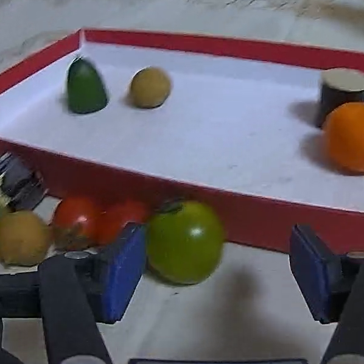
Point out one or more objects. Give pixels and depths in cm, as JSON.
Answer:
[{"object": "tan round fruit", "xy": [149, 88], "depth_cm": 31.5}, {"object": "orange", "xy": [359, 138], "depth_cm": 23.8}, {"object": "green avocado-shaped fruit", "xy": [85, 85], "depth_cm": 31.7}, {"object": "green tomato", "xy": [185, 241], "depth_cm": 18.2}]

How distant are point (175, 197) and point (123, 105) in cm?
15.2

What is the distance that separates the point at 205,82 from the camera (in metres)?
0.358

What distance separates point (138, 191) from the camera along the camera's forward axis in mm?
209

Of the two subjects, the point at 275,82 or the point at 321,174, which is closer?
the point at 321,174

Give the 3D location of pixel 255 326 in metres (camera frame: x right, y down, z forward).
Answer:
(0.028, 0.059, 0.175)

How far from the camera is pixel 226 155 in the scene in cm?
27.8

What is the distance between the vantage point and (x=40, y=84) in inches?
14.09

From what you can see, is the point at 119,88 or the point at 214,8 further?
the point at 214,8

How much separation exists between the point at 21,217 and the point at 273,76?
0.230 metres

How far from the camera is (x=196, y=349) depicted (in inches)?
6.62

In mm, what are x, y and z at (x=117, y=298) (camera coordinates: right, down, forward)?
(-15, 26, 99)

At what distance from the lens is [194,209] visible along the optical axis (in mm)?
187

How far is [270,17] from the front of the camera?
521mm

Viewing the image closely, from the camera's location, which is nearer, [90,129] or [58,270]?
[58,270]

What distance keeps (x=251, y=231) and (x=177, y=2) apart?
1.526 feet

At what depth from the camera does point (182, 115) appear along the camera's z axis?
31.7 cm

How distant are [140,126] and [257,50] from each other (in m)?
0.118
